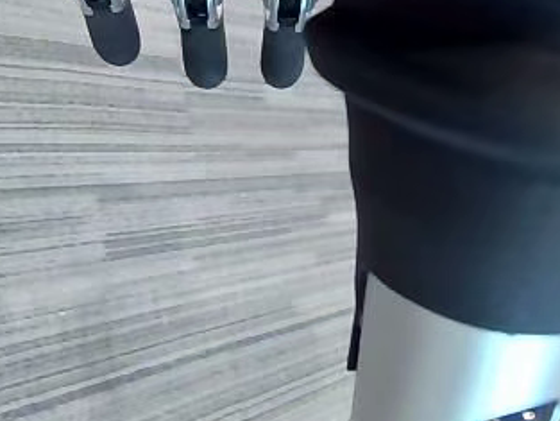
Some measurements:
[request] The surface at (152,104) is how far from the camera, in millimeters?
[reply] 690 millimeters.
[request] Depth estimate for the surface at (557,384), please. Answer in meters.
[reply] 0.080 meters.
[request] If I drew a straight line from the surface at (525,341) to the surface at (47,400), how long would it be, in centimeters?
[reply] 60.1 centimeters.
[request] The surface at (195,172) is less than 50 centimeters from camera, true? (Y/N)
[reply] N.
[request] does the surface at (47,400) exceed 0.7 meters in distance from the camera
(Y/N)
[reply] N.
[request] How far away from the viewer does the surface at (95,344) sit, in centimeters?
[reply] 62.0 centimeters.
